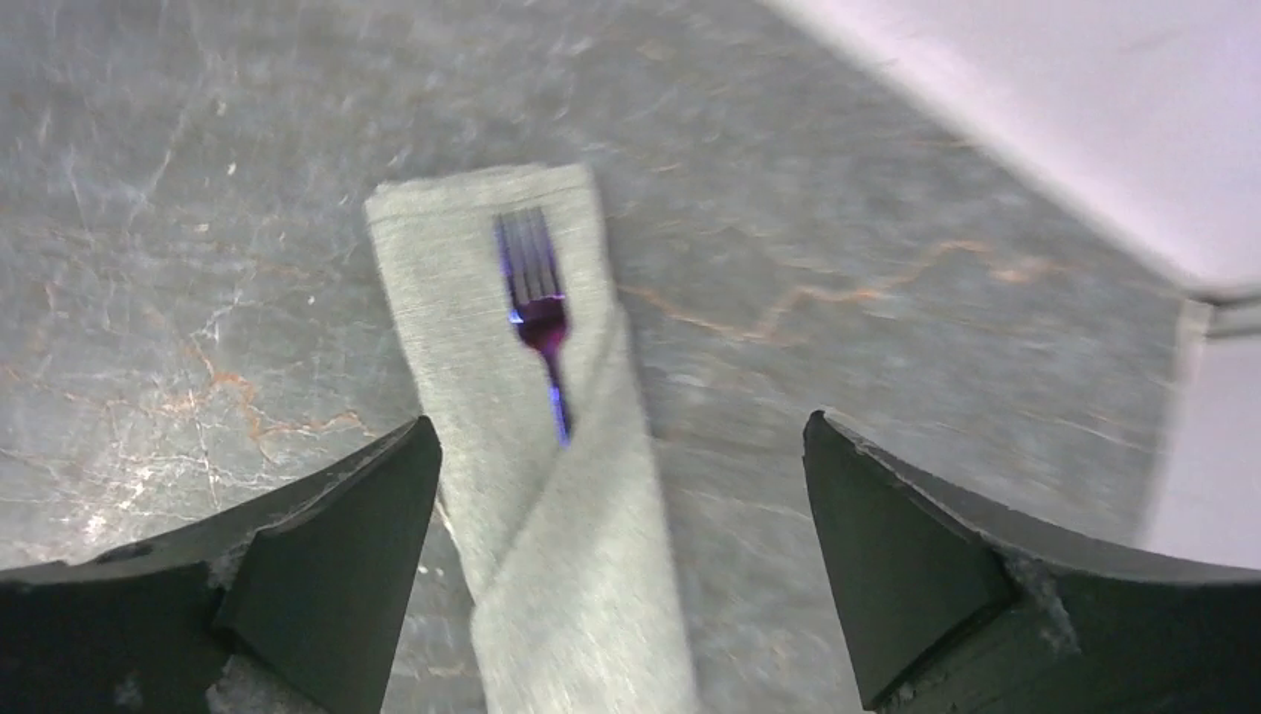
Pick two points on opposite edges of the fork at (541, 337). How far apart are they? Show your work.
Real size ~ 10.3 cm
Endpoints: (521, 210), (557, 434)
Size in pixels = sqrt((557 - 521)**2 + (434 - 210)**2) = 227 px
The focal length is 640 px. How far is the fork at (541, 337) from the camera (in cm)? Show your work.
Depth = focal length * real size / size in pixels = 640 * 10.3 / 227 = 29.0 cm
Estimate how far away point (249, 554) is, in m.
0.075
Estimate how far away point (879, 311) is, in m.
0.344
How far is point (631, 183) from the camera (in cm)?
31.2
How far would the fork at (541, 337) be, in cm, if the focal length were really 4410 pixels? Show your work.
Depth = focal length * real size / size in pixels = 4410 * 10.3 / 227 = 200.1 cm
